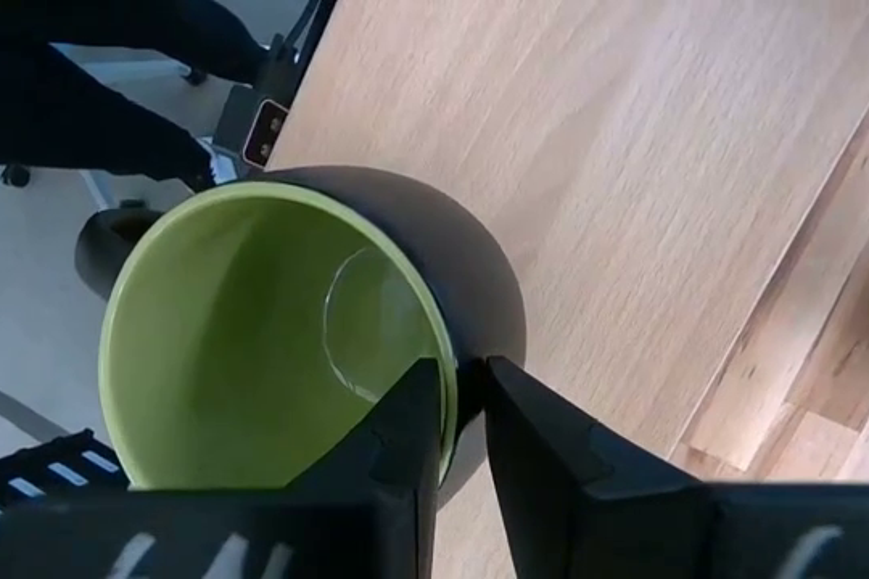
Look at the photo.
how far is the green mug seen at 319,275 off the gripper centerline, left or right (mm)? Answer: Centering the tool tip on the green mug seen at 319,275 calls for a sideways translation of 41 mm to the left.
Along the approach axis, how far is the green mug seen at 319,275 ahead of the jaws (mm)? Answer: Along where the gripper points, the separation between its tips and the green mug seen at 319,275 is 57 mm.
